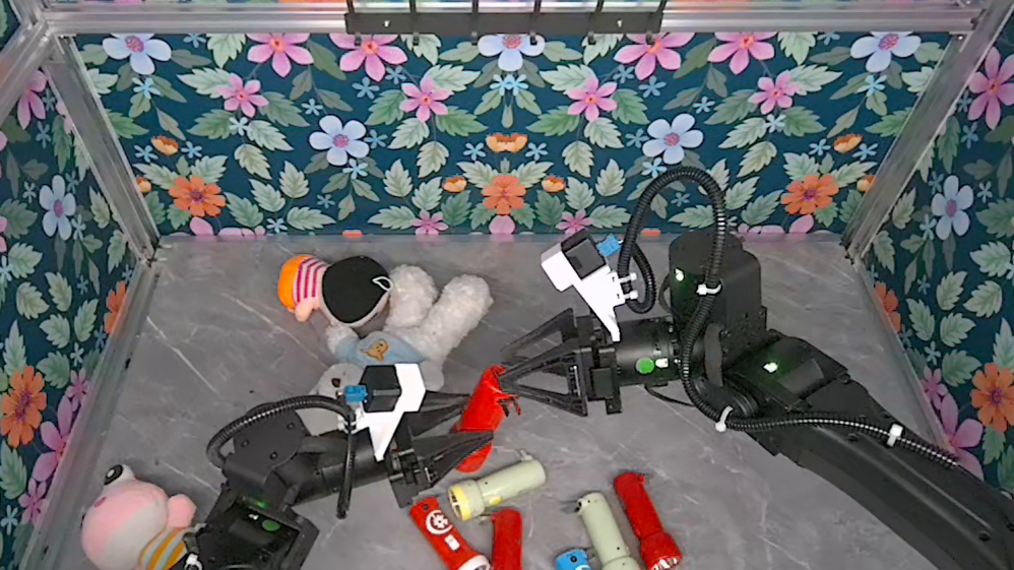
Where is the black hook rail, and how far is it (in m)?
(409, 23), 0.935 m
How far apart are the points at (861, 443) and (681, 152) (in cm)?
71.0
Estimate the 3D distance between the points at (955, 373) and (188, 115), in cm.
114.6
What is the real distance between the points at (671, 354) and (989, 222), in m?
0.624
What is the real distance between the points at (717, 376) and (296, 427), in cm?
33.8
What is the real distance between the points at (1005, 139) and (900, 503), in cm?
68.7
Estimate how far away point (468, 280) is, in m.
1.007
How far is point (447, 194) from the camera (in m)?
1.199
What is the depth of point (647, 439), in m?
0.996
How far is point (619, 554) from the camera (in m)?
0.863
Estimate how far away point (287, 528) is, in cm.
64.4
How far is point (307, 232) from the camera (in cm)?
125.1
